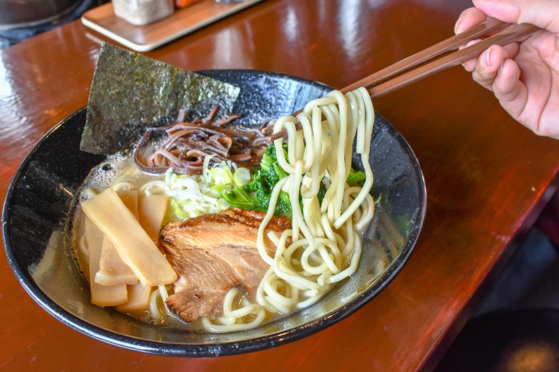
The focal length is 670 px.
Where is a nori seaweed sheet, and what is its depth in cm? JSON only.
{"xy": [143, 99], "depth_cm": 43.4}
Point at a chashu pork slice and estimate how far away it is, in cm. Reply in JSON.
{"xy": [215, 258], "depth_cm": 35.4}
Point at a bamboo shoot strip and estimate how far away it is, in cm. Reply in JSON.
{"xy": [129, 238], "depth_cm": 34.5}
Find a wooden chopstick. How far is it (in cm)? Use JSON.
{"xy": [432, 67], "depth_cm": 33.8}
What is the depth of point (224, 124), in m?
0.444
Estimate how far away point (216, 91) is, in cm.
44.1
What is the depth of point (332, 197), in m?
0.362
